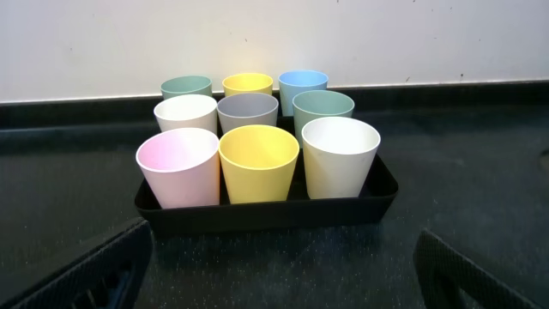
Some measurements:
Input: Width across the pink cup at x=176, y=155, please. Answer in inches. Round it.
Output: 3 inches
